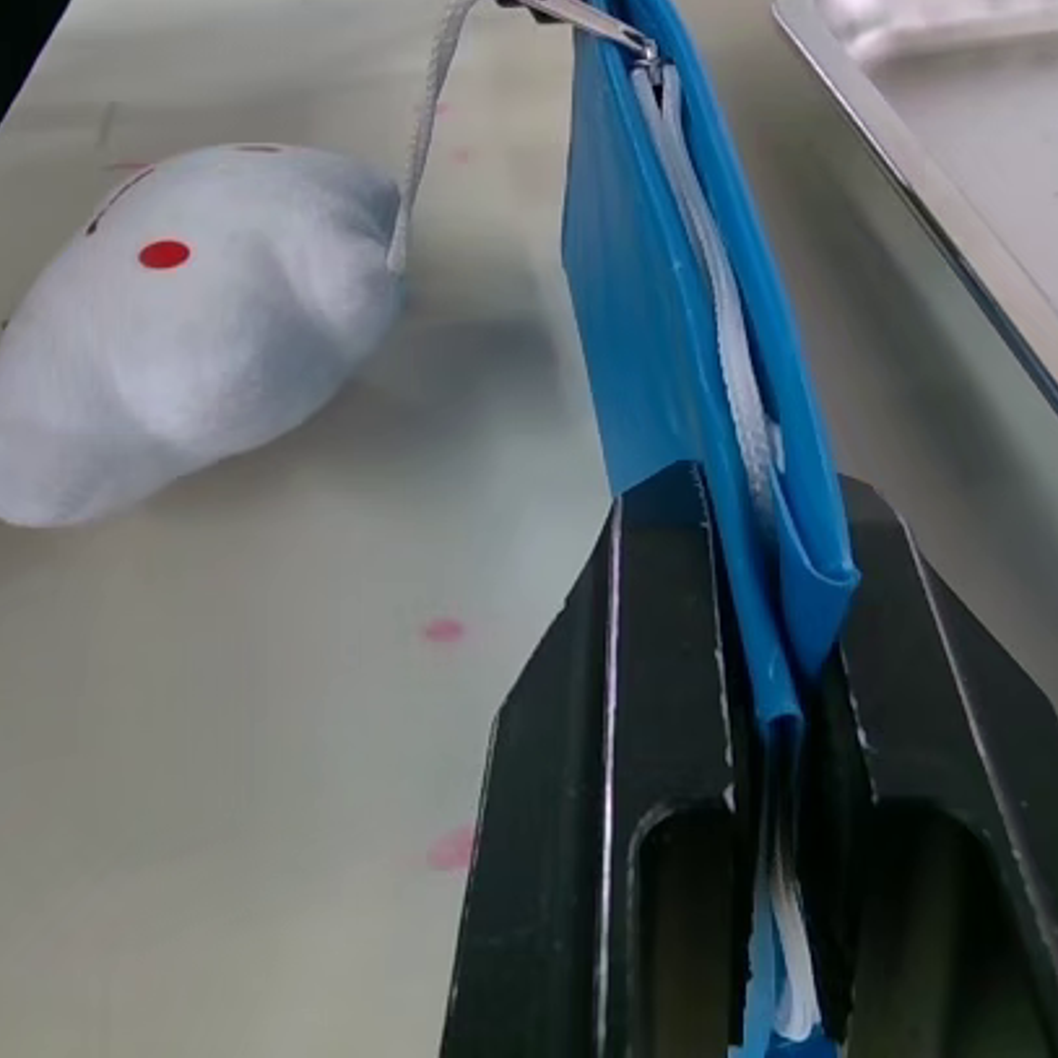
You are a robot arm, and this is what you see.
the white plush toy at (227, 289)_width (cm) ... 5
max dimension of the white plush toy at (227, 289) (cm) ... 9
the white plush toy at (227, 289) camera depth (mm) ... 173
